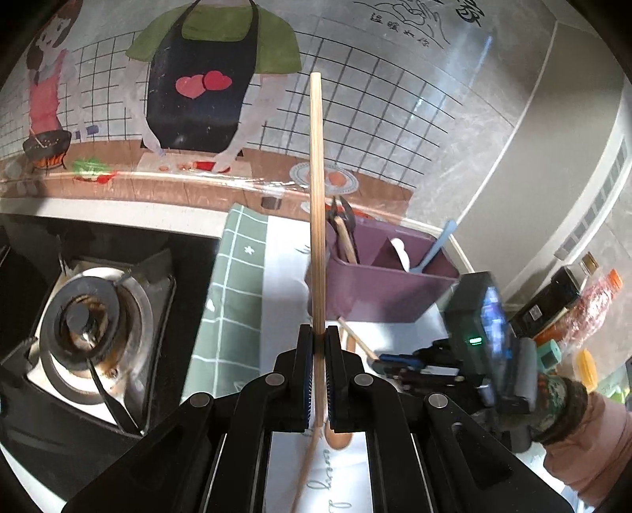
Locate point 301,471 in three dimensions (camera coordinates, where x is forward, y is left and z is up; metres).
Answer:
(0.172, 0.015, -0.196)

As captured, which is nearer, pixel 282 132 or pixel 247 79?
pixel 247 79

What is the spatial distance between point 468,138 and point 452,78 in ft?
0.39

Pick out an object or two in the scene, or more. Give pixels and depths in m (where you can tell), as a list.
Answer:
- white mat (284, 276): 0.335 m
- purple caddy (379, 292): 0.274 m
- cartoon kitchen mural (205, 91): 0.249 m
- pale chopstick (317, 197): 0.107 m
- gas burner (91, 328)
- white spoon (401, 253): 0.286 m

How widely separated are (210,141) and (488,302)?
1.298 feet

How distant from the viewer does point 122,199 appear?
0.33 m

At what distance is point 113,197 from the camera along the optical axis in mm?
321

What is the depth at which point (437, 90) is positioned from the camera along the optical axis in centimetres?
26.7

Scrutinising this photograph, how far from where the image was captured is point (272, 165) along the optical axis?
35.7cm

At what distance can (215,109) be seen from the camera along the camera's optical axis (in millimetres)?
273

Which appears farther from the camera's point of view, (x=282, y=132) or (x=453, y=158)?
(x=453, y=158)

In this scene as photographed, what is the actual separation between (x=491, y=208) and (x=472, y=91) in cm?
23.1

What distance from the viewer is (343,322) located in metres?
0.31

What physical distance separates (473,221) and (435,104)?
258mm

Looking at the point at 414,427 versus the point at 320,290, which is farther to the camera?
the point at 320,290

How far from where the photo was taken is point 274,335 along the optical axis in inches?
10.69

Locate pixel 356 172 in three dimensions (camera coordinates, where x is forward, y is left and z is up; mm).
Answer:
(377, -64, 156)

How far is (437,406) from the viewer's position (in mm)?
59
